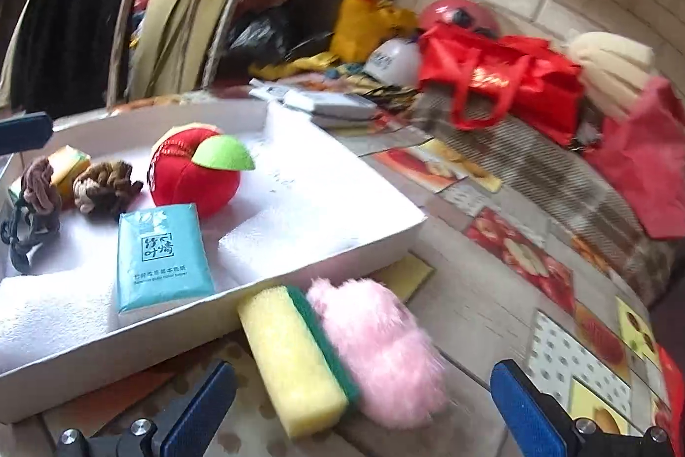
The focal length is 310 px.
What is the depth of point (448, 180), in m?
0.409
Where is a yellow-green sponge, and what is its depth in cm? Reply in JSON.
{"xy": [305, 390], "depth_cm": 10.0}
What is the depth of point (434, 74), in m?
0.577
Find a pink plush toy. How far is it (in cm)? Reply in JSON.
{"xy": [392, 360], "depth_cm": 11.1}
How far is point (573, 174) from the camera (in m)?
0.508
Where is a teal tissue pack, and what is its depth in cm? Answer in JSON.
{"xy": [162, 262], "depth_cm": 12.3}
